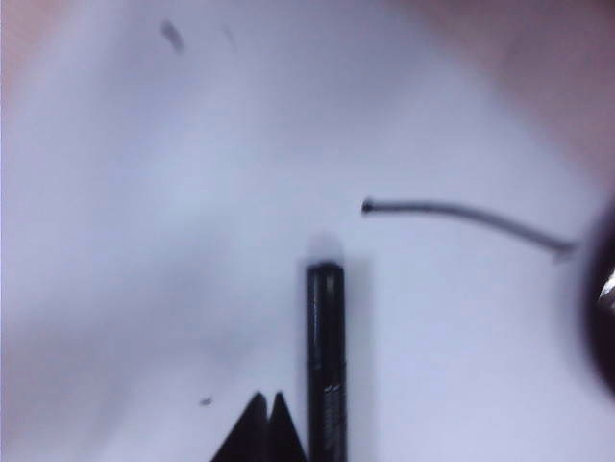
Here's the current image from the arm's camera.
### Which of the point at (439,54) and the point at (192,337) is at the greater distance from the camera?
the point at (192,337)

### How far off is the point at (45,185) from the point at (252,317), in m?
0.105 m

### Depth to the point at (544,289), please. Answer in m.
0.172 m

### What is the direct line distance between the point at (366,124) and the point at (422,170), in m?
0.028 m

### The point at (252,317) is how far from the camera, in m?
0.188 m

